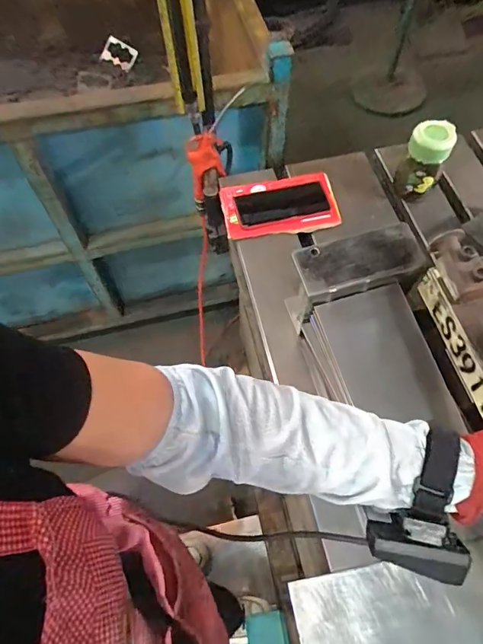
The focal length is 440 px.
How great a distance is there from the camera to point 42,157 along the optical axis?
1032mm

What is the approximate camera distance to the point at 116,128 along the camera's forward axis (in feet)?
3.192

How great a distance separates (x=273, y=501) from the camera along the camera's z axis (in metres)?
1.251

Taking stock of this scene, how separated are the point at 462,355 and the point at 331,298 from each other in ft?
0.568

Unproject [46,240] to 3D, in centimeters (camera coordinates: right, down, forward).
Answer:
(-55.6, -23.1, 125.2)

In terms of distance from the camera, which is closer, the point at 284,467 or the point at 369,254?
the point at 284,467

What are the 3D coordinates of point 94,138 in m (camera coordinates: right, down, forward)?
(-0.335, -0.417, 1.000)

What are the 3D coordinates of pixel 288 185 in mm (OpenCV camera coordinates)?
(85, -249, 802)

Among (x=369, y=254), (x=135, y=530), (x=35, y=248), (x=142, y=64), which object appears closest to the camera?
(x=135, y=530)

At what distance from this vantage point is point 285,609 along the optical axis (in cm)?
114.5

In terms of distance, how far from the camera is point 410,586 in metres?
0.524

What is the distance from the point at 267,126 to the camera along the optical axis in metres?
1.068

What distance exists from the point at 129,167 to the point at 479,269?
883mm

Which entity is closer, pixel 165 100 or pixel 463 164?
pixel 463 164

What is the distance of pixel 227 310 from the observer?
1.809m

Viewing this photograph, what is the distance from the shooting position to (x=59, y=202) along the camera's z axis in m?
1.132

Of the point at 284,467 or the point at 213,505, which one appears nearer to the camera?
the point at 284,467

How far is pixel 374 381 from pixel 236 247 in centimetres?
32.6

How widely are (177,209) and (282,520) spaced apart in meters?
0.945

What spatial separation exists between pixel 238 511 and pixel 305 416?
116.4cm

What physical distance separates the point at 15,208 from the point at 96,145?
0.953ft

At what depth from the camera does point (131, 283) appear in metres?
1.639

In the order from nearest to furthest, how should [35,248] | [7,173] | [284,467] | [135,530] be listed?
[284,467] < [135,530] < [7,173] < [35,248]
